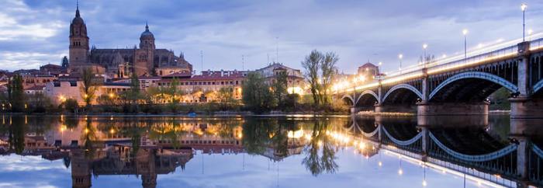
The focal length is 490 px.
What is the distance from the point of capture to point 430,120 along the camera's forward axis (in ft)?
181

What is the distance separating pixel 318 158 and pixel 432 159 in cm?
464

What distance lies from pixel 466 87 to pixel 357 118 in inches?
613

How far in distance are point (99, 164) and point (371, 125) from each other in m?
34.9

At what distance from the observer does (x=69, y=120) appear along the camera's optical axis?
6662 centimetres

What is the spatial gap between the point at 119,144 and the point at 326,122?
103ft

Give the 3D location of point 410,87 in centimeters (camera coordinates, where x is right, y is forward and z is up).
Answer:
(1943, 6862, 92)

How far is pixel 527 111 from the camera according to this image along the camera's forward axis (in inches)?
1614

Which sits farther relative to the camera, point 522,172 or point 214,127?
point 214,127

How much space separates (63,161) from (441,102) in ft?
183

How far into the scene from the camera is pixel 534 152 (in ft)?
69.4

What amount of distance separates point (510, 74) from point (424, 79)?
18.3 m

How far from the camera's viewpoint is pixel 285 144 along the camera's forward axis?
25453 millimetres

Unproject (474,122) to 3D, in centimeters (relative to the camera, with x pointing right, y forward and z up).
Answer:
(2102, 5097, -293)

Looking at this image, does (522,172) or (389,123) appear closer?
(522,172)

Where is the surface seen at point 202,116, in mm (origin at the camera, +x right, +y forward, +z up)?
(-11259, 79750, -3711)

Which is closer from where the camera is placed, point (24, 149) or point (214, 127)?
point (24, 149)

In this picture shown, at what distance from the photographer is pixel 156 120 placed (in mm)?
62844

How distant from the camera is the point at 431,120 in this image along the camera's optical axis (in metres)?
55.0

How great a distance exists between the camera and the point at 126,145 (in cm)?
2498

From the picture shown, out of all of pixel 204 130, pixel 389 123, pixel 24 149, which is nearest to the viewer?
pixel 24 149

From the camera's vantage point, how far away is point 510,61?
1736 inches

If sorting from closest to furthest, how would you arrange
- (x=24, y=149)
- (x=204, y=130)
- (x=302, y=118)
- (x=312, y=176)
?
(x=312, y=176) → (x=24, y=149) → (x=204, y=130) → (x=302, y=118)
